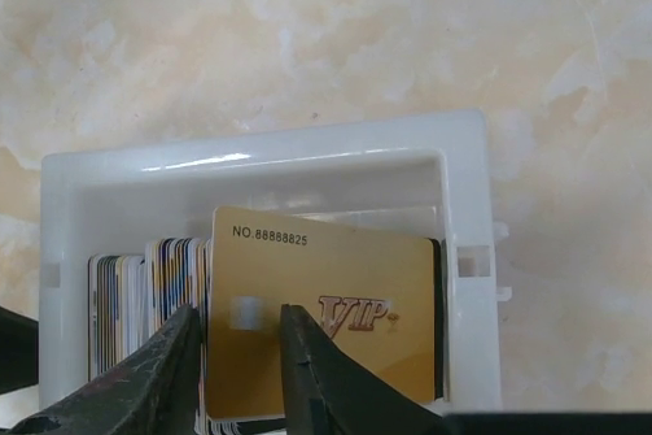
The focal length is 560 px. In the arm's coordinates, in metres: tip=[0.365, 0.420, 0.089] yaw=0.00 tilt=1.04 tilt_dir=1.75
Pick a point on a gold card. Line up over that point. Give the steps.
Gold card: at (355, 312)
Where the gripper would land: (243, 314)
Gap right in the picture ≈ 0.028 m
Gap up in the picture ≈ 0.001 m
Picture right, in the arm's axes = (cos(yaw), sin(yaw)) = (cos(0.00), sin(0.00)) = (1.000, 0.000)
Picture up, in the arm's axes = (-sin(yaw), cos(yaw)) = (0.000, 1.000)
Move = gap right × picture right + gap up × picture up = 0.028 × (1.000, 0.000) + 0.001 × (0.000, 1.000) = (0.028, 0.001) m
Goal = tip + move = (0.365, 0.420) + (0.028, 0.001) = (0.393, 0.421) m
Length of the move = √(0.028² + 0.001²) = 0.028 m
Lined up already (within 0.02 m)? 0.028 ≥ 0.02, so no
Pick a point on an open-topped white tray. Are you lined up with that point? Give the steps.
Open-topped white tray: at (252, 169)
Where the gripper would land: (243, 314)
Gap right in the picture ≈ 0.005 m
Gap up in the picture ≈ 0.036 m
Picture right, in the arm's axes = (cos(yaw), sin(yaw)) = (cos(0.00), sin(0.00)) = (1.000, 0.000)
Picture up, in the arm's axes = (-sin(yaw), cos(yaw)) = (0.000, 1.000)
Move = gap right × picture right + gap up × picture up = 0.005 × (1.000, 0.000) + 0.036 × (0.000, 1.000) = (0.005, 0.036) m
Goal = tip + move = (0.365, 0.420) + (0.005, 0.036) = (0.370, 0.456) m
Length of the move = √(0.005² + 0.036²) = 0.036 m
Lined up (within 0.02 m)? 0.036 ≥ 0.02, so no
